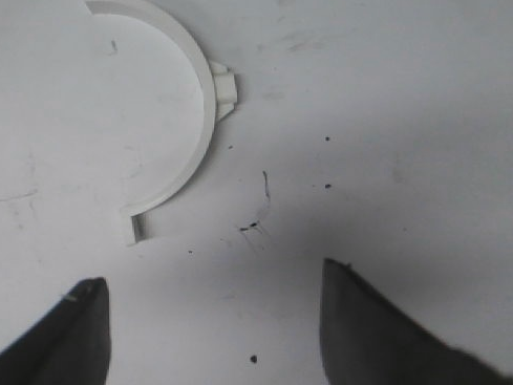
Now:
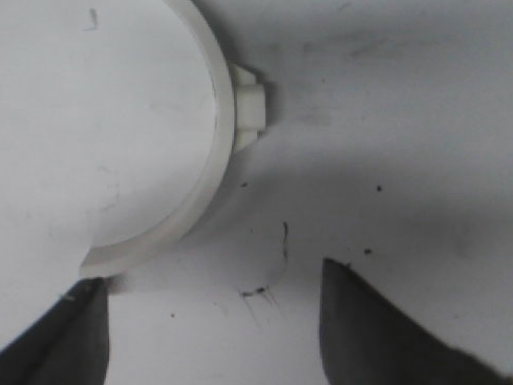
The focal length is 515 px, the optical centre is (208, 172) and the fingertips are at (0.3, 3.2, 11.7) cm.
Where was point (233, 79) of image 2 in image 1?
[211, 71]
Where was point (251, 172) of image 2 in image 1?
[234, 137]
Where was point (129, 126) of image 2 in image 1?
[143, 115]
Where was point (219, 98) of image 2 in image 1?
[204, 87]
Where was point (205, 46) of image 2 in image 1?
[191, 54]
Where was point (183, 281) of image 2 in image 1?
[194, 225]
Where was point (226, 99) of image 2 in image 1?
[208, 87]
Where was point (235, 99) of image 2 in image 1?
[214, 82]
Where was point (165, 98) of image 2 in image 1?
[166, 93]
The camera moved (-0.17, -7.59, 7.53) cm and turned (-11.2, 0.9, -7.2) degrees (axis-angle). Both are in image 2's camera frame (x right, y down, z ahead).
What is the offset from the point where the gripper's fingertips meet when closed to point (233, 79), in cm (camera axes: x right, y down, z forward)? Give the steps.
Same point in image 1: (211, 71)
Lens distortion: small
Corrected for the turn = (211, 71) rotated by (11.2, -0.9, 7.2) degrees = (223, -38)
Parallax in y = -38 − 79 = -117 px
Pixels from centre = -38 − 172 = -210 px
Depth = (focal length × move down − pixels from centre × move ahead) ÷ parallax = (515 × (-7.59) − (-210) × 7.53) ÷ (-117) = (-3908.85 − (-1581.3)) ÷ (-117) = -2327.55 ÷ (-117) = 19.9 cm
Right of the camera = (x − centre x) × depth ÷ focal length = (233 − 208) × 19.9 ÷ 515 = 1.0 cm
Down from the camera = (y − centre y) × depth ÷ focal length = (79 − 172) × 19.9 ÷ 515 = -3.6 cm
Offset = (right, down, depth) − fingertips = (1.0, -3.6, 19.9) − (0.3, 3.2, 11.7) = (0.7, -6.8, 8.2) cm
Between the fingers? no
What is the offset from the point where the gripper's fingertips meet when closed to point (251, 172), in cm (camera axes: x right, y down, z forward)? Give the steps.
Same point in image 1: (234, 137)
Lens distortion: small
Corrected for the turn = (234, 137) rotated by (11.2, -0.9, 7.2) degrees = (237, 37)
Parallax in y = 37 − 172 = -135 px
Pixels from centre = 37 − 172 = -135 px
Depth = (focal length × move down − pixels from centre × move ahead) ÷ parallax = (515 × (-7.59) − (-135) × 7.53) ÷ (-135) = (-3908.85 − (-1016.55)) ÷ (-135) = -2892.3 ÷ (-135) = 21.4 cm
Right of the camera = (x − centre x) × depth ÷ focal length = (251 − 208) × 21.4 ÷ 515 = 1.8 cm
Down from the camera = (y − centre y) × depth ÷ focal length = (172 − 172) × 21.4 ÷ 515 = 0.0 cm
Offset = (right, down, depth) − fingertips = (1.8, 0.0, 21.4) − (0.3, 3.2, 11.7) = (1.5, -3.2, 9.7) cm
Between the fingers? no
